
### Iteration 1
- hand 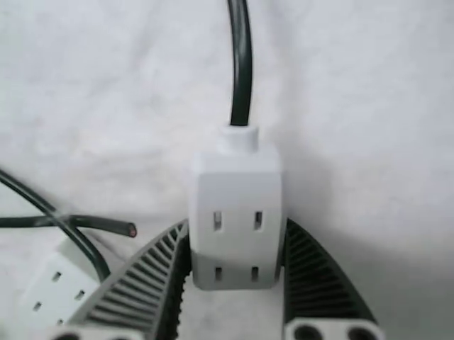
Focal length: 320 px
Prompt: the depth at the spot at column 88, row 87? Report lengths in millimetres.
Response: Maybe 136 mm.

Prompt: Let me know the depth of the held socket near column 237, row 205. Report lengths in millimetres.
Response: The camera is 101 mm from the held socket near column 237, row 205.

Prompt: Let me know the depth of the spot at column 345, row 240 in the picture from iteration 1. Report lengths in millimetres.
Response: Depth: 134 mm.

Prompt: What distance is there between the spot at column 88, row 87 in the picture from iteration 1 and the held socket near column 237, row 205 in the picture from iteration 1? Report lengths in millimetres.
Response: 83 mm or so.


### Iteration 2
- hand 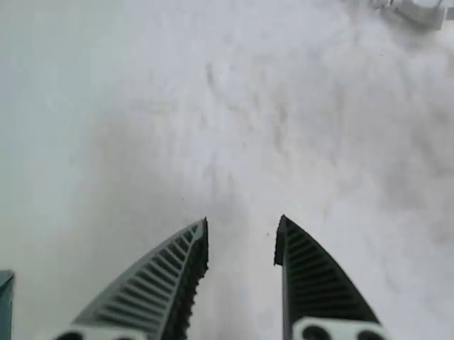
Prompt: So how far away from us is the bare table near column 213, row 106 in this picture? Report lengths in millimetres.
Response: I'd estimate 173 mm.

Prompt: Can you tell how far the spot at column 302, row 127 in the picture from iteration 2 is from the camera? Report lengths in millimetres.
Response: Maybe 159 mm.

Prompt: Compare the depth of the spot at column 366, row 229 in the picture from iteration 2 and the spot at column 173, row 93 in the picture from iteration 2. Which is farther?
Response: Farther: the spot at column 173, row 93 in the picture from iteration 2

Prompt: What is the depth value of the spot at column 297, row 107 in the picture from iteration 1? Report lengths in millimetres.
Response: The spot at column 297, row 107 in the picture from iteration 1 sits about 120 mm away.

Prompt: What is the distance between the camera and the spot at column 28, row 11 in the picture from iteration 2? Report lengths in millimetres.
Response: Looks like 216 mm.

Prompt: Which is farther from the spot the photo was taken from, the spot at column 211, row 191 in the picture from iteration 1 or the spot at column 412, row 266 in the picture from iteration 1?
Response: I'd go with the spot at column 412, row 266 in the picture from iteration 1.

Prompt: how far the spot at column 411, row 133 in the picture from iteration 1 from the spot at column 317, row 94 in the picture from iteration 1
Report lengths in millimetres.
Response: approx 35 mm

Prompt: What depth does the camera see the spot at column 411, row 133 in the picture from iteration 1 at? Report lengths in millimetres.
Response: The camera is 115 mm from the spot at column 411, row 133 in the picture from iteration 1.

